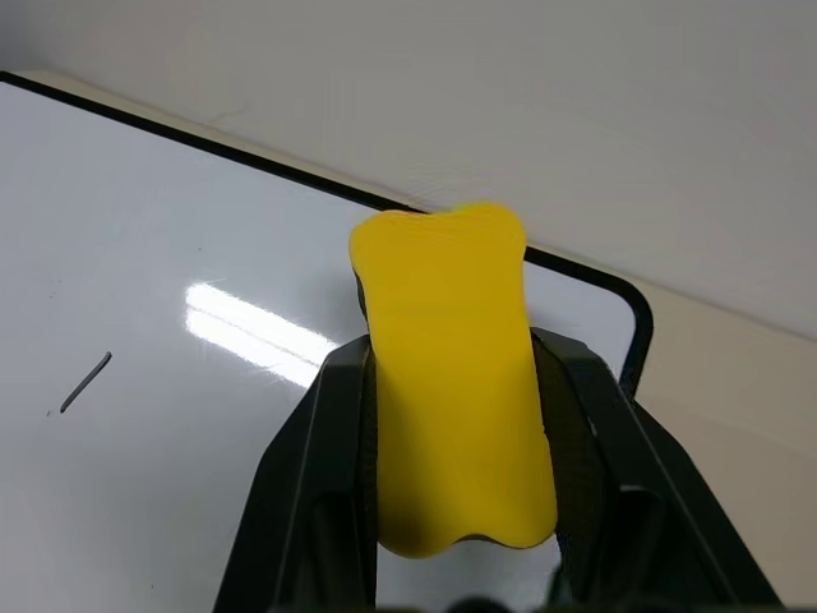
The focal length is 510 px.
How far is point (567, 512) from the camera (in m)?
0.077
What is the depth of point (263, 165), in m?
0.177
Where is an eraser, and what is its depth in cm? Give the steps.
Position in the image: (447, 372)
Endpoints: (436, 213), (470, 537)
Apparent span = sqrt((470 - 436)^2 + (537 - 213)^2) = 326 px
Actual span: about 6.4 cm
Depth = focal length * actual span / apparent span = 510 * 6.4 / 326 = 10.0 cm
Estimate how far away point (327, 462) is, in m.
0.064
